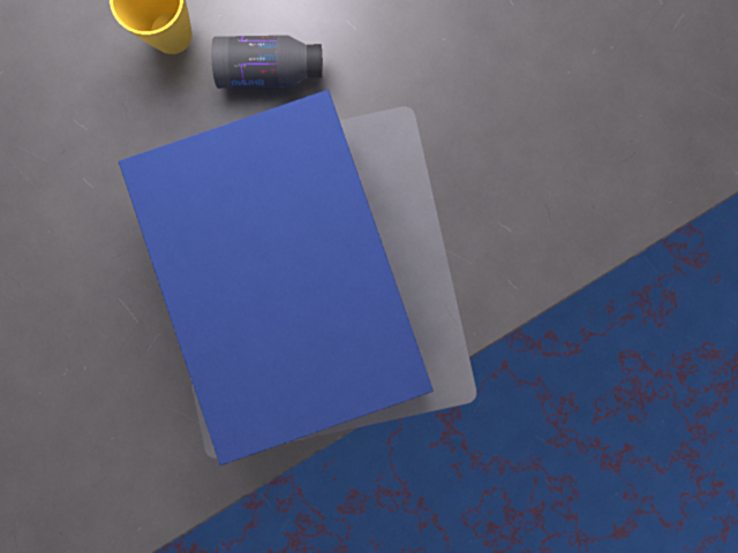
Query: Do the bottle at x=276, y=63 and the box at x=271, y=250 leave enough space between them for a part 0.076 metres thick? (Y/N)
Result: N
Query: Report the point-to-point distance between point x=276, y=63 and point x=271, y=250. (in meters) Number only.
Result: 0.183
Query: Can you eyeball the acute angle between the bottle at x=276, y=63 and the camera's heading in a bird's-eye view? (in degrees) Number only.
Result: 86
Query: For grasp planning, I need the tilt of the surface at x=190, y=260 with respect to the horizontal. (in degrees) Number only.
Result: 0
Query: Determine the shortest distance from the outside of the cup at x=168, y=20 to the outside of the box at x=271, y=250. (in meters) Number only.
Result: 0.099
